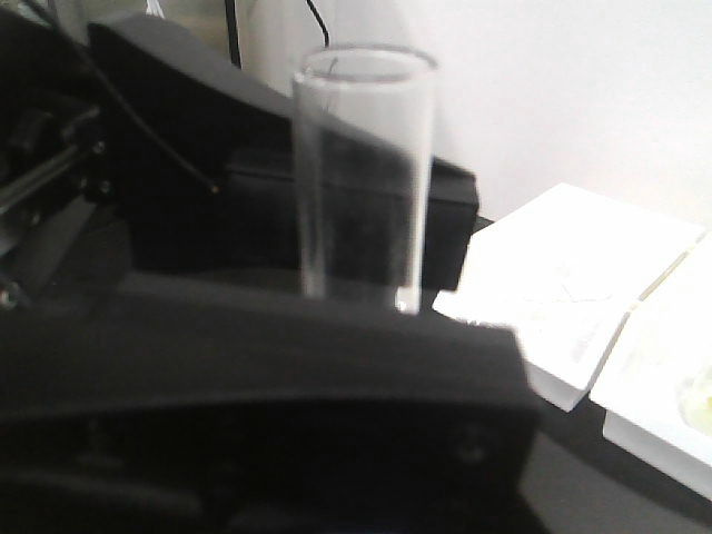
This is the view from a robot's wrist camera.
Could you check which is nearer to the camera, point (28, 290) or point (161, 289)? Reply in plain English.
Of point (161, 289) and point (28, 290), the one nearer the lens is point (161, 289).

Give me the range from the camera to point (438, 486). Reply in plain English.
In camera coordinates, point (438, 486) has a depth of 0.075m.

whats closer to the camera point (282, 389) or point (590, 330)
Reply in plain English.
Looking at point (282, 389) and point (590, 330), the camera sits closer to point (282, 389).

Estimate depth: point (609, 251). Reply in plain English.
Point (609, 251) sits 0.630m from the camera.

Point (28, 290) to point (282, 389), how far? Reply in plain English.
Taking depth into account, point (28, 290) and point (282, 389) are 0.110m apart.

